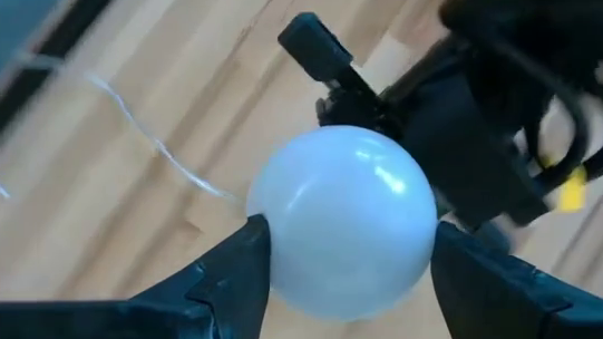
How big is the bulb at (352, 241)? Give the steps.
True size ~ 5.5 cm
Edge pixels: (315, 130), (376, 314)
Apparent size = sqrt((376 - 315)**2 + (314 - 130)**2) = 194 px
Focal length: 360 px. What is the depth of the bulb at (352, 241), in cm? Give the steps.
Depth = focal length * true size / apparent size = 360 * 5.5 / 194 = 10.2 cm
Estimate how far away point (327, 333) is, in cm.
37.7
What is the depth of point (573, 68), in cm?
13.5
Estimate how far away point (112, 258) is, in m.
0.370
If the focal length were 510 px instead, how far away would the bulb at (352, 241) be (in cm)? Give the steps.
Depth = focal length * true size / apparent size = 510 * 5.5 / 194 = 14.5 cm
